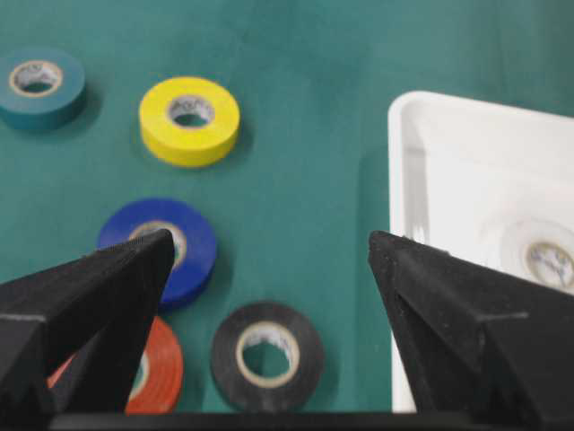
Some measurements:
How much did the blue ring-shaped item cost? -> The photo can't tell us what the blue item cost.
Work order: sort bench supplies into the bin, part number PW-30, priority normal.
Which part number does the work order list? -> PW-30
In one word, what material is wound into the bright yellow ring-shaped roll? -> Tape
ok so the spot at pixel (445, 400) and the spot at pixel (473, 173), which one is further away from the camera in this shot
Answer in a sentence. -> Checking the spot at pixel (445, 400) against the spot at pixel (473, 173), the farther from the camera turns out to be the spot at pixel (473, 173).
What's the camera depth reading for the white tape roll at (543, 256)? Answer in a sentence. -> From where the picture was taken, the white tape roll at (543, 256) is about 40.3 cm away.
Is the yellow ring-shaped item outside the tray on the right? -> Yes, it is
